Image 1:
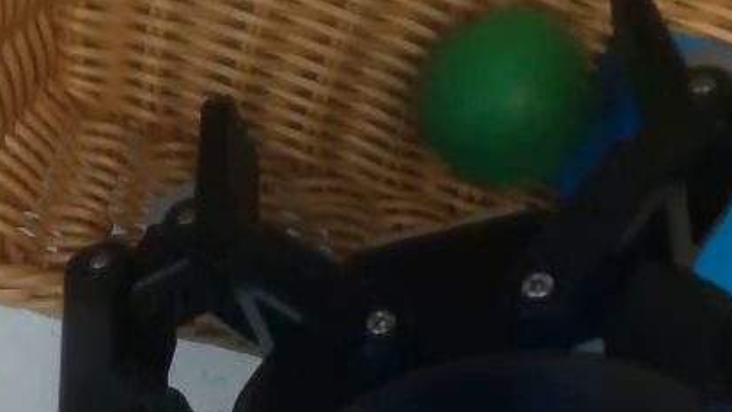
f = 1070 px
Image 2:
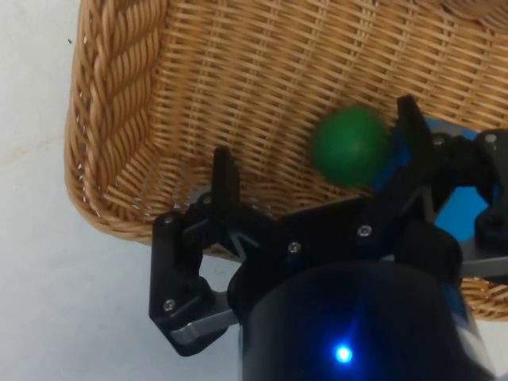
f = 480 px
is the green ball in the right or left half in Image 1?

right

